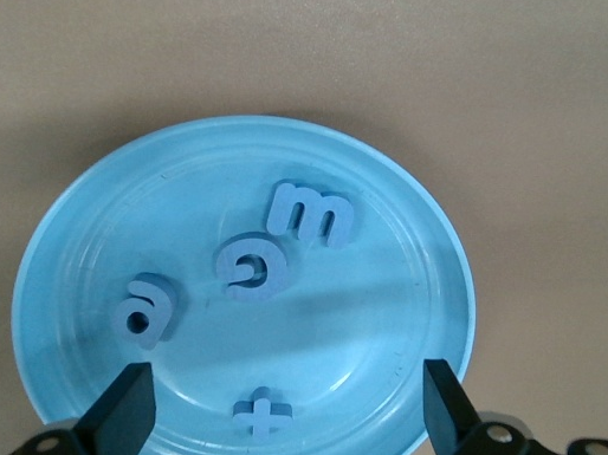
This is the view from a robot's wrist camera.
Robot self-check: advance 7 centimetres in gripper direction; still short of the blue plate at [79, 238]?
no
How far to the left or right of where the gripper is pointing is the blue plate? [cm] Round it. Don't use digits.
left nine centimetres
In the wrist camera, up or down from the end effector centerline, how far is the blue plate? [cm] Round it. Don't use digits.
up four centimetres
